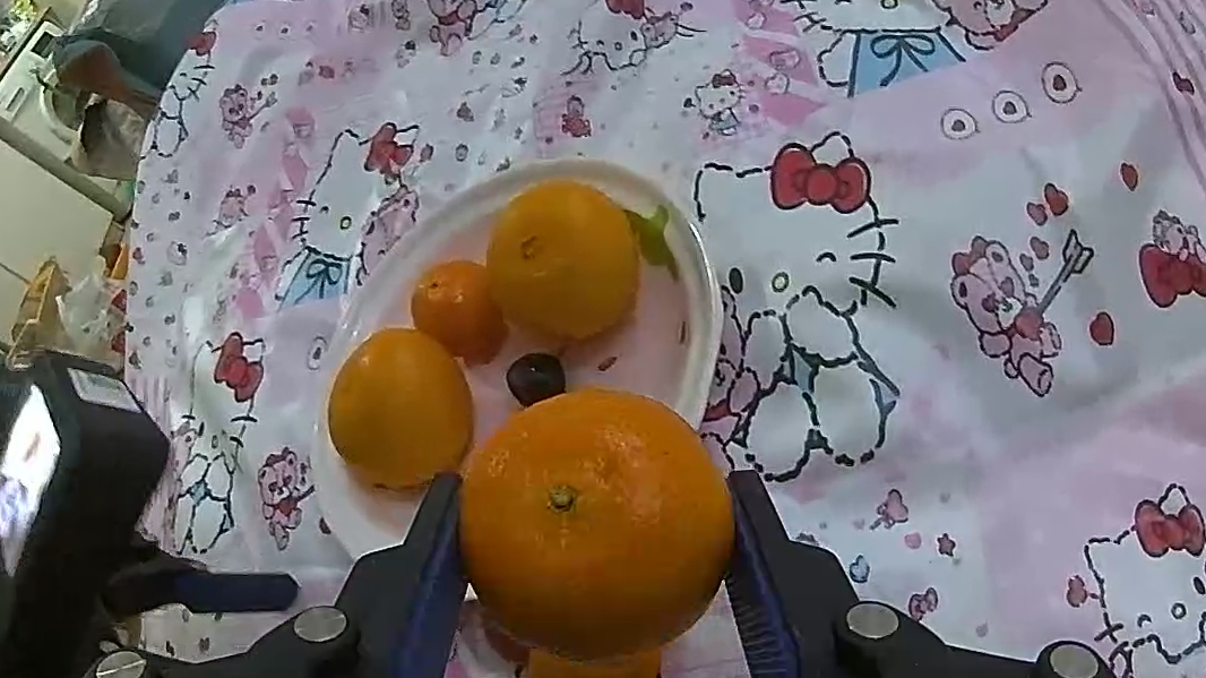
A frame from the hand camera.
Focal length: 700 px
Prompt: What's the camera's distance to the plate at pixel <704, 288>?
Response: around 248 mm

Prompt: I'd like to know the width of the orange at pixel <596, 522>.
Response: around 40 mm

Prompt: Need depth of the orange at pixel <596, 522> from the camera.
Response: around 94 mm

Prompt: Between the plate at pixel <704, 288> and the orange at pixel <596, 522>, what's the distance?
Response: around 164 mm

